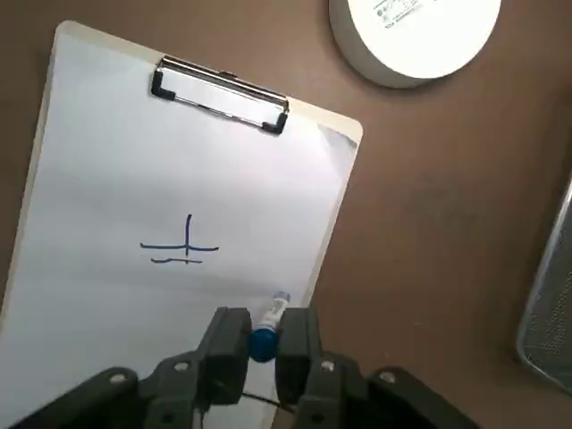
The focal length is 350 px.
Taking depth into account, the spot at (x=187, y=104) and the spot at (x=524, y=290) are 35.2 cm apart.
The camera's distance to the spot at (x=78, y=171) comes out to 23.8 cm.
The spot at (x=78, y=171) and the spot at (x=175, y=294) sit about 11.3 cm from each other.
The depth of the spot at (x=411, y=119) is 28.2 cm.
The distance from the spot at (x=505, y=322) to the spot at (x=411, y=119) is 22.5 cm.
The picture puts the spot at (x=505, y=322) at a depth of 34.1 cm.
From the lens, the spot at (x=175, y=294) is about 26.8 cm away.
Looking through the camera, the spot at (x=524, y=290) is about 33.8 cm away.
